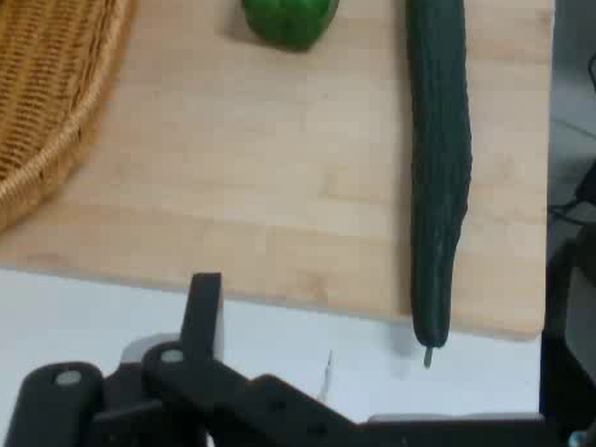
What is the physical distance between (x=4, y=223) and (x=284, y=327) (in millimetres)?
181

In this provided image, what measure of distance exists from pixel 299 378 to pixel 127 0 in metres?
0.254

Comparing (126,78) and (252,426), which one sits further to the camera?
(126,78)

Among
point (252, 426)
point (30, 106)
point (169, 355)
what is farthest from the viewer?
point (30, 106)

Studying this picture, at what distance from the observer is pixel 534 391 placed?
462 mm

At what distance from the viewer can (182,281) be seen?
19.14 inches

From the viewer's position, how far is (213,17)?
1.878 feet

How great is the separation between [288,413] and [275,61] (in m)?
0.466

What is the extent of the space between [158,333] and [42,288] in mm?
81

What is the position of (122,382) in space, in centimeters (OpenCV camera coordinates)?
(-3.1, 2.8, 13.8)

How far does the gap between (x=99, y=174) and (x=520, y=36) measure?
31.0 centimetres

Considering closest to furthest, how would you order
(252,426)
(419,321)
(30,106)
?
1. (252,426)
2. (419,321)
3. (30,106)

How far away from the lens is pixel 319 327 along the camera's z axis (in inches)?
18.78

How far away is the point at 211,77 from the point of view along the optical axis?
1.805 ft

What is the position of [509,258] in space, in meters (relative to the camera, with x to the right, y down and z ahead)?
(0.131, 0.021, 0.492)

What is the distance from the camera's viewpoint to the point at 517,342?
0.475 metres

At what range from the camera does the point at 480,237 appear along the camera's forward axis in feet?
1.634

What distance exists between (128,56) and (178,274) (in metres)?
0.175

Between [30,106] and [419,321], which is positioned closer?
[419,321]

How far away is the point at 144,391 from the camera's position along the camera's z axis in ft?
0.443

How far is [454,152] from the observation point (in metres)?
0.485

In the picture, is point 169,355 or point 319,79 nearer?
point 169,355

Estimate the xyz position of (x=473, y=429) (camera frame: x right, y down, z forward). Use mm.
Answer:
(26, 30, 118)
